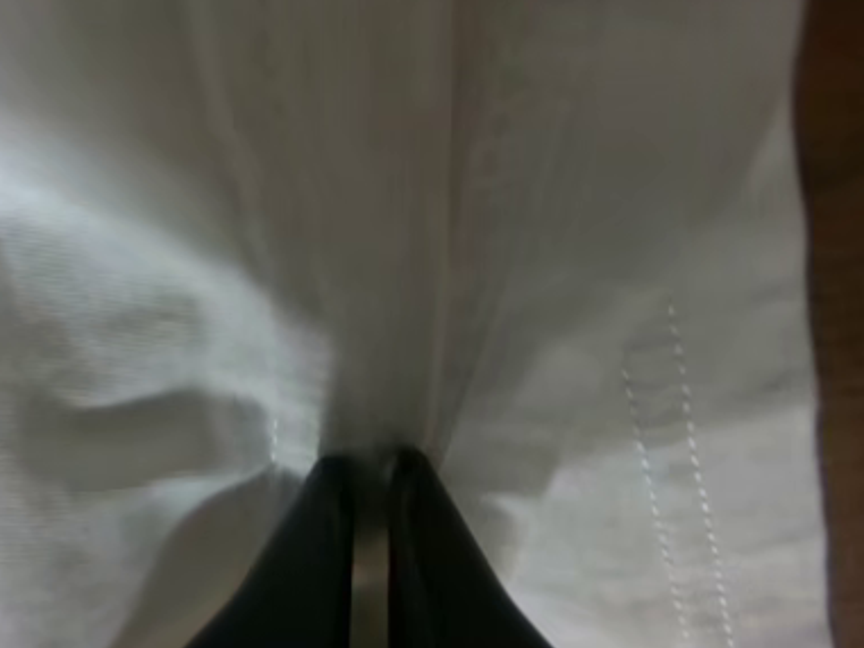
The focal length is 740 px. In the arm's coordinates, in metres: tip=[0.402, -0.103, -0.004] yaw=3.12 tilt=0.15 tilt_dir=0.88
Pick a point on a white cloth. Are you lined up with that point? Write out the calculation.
White cloth: at (78, 125)
Going straight down, the gripper lands at: (371, 509)
Offset right in the picture ≈ -0.028 m
Offset up in the picture ≈ 0.051 m
Picture right, in the arm's axes = (cos(yaw), sin(yaw)) = (cos(3.12), sin(3.12)) = (-1.000, 0.022)
Picture up, in the arm's axes = (-sin(yaw), cos(yaw)) = (-0.022, -1.000)
Move = offset right * picture right + offset up * picture up = -0.028 * (-1.000, 0.022) + 0.051 * (-0.022, -1.000) = (0.027, -0.052) m
Target = tip + move = (0.402, -0.103) + (0.027, -0.052) = (0.429, -0.155) m
Distance to move = sqrt(0.027^2 + (-0.052)^2) = 0.059 m
Lined up (within 0.02 m)? 0.059 >= 0.02, so no
